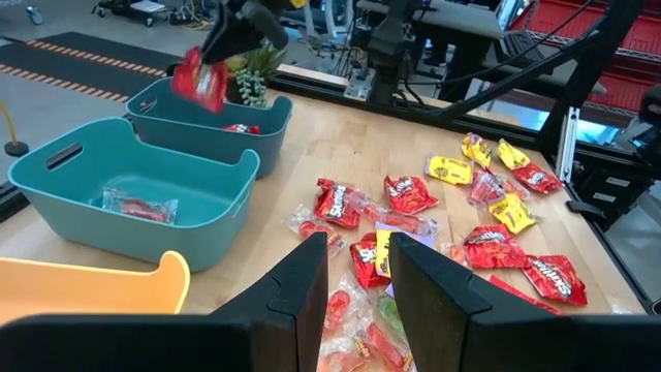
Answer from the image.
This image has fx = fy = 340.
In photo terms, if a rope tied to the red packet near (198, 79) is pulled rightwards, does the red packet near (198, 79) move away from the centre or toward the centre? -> toward the centre
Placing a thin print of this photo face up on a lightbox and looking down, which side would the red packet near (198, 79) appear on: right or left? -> left
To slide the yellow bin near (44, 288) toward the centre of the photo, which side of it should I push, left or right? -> left
